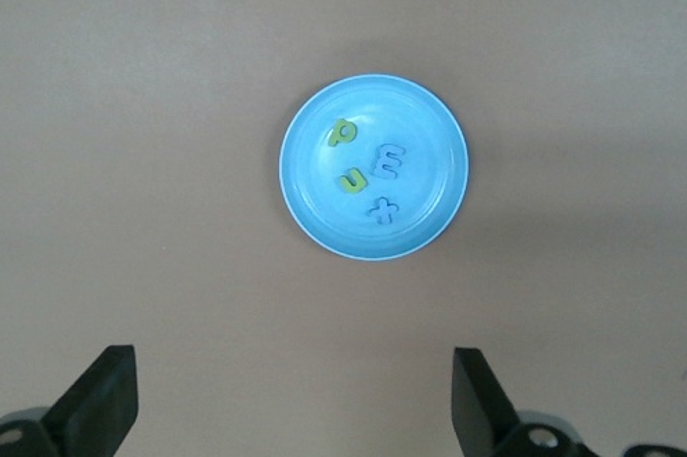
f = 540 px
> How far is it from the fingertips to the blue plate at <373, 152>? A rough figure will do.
44 cm
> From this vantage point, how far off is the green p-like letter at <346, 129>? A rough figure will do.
58 cm
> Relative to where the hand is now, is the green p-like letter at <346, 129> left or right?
right
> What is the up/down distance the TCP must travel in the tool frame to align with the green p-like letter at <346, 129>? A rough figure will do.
8 cm up
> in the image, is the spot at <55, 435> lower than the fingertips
yes
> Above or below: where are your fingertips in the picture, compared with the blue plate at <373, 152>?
below
